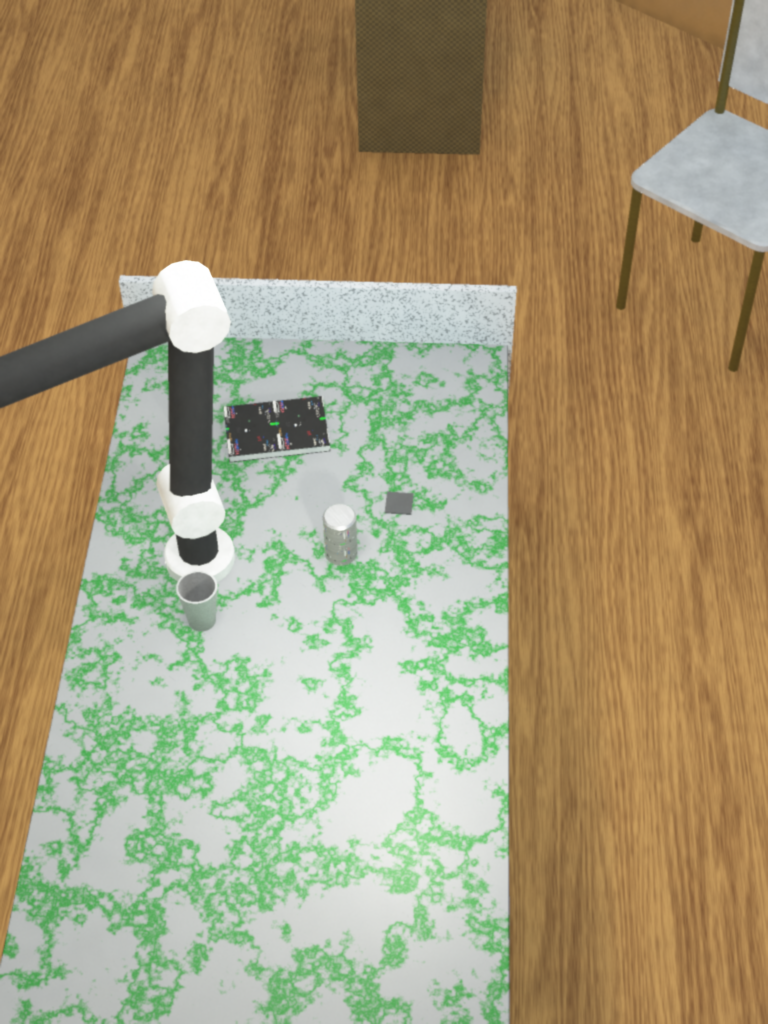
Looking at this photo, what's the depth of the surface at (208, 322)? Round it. About 2.7 meters from the camera.
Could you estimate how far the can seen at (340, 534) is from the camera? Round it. Looks like 3.1 meters.
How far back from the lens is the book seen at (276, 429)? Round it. 3.4 meters, roughly.
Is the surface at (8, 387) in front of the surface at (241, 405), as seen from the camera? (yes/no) yes
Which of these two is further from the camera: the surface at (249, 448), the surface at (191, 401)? The surface at (249, 448) is the more distant one.
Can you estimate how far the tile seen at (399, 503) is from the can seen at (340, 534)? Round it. Around 0.2 meters, point to point.
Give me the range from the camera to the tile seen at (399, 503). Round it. Maybe 3.3 meters.
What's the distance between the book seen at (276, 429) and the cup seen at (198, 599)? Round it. roughly 0.5 meters
